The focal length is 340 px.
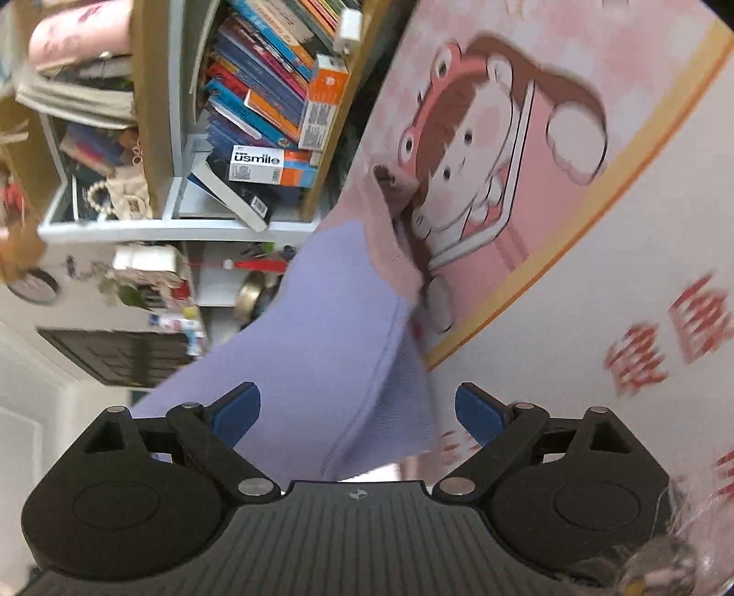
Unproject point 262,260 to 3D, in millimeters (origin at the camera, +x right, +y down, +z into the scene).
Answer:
(-206, -101, 745)

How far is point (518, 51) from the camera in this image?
0.503 ft

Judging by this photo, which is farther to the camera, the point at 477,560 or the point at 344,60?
the point at 344,60

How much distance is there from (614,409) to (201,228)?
2.079ft

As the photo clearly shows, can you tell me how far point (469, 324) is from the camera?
223 millimetres

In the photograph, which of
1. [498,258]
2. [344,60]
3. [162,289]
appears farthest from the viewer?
[162,289]

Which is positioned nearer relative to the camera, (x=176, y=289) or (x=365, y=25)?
(x=365, y=25)

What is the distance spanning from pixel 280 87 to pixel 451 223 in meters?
0.38

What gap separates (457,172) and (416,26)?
0.676 ft

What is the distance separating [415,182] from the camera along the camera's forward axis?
11.66 inches

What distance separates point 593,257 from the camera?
0.420 ft

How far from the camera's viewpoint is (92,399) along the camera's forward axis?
2188 mm

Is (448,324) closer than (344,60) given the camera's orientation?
Yes

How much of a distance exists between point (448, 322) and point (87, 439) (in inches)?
9.15

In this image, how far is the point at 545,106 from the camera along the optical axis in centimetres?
14.4

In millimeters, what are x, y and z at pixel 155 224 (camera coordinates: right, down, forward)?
(-369, -149, 546)

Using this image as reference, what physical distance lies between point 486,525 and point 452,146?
25.5cm

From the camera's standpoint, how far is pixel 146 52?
28.5 centimetres

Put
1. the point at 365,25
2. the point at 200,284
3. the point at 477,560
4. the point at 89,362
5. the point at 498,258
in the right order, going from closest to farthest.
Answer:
the point at 477,560 → the point at 498,258 → the point at 365,25 → the point at 200,284 → the point at 89,362

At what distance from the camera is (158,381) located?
2.37m

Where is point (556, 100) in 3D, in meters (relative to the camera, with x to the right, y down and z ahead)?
(0.108, -0.110, 0.136)

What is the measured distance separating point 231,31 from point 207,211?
35.7 cm

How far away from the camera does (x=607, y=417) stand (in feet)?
0.23
